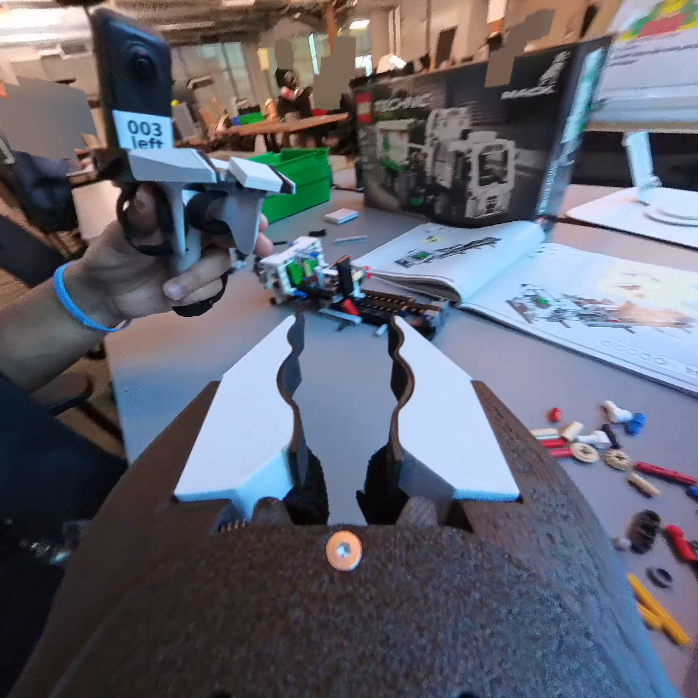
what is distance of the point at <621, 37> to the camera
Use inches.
around 12.8 in

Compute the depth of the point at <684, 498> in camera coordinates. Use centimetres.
around 15.5 cm

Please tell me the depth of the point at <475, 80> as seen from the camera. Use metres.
around 0.349 m

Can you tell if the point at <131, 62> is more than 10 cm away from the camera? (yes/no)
yes

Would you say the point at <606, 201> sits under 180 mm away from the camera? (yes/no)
no

